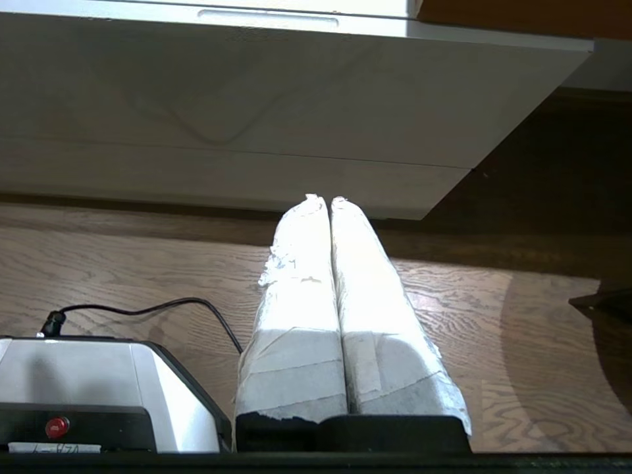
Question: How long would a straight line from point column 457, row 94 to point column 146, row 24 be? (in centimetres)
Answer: 30.0 centimetres

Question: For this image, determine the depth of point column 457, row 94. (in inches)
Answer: 17.1 inches

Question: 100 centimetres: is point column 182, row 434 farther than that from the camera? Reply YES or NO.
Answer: NO

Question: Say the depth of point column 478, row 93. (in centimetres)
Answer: 42.9 centimetres

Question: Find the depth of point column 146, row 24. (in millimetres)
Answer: 354 millimetres

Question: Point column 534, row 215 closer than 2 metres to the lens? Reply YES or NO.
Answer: YES

